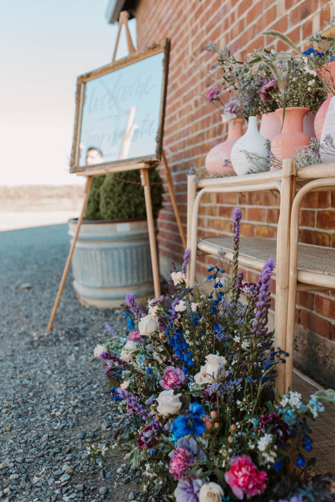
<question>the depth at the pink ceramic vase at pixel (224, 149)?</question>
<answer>173 cm</answer>
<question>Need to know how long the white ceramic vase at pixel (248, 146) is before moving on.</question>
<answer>18 cm</answer>
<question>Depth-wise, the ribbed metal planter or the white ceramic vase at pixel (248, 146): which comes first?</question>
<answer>the white ceramic vase</answer>
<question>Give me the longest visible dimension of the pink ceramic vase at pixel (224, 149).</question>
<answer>21 cm</answer>
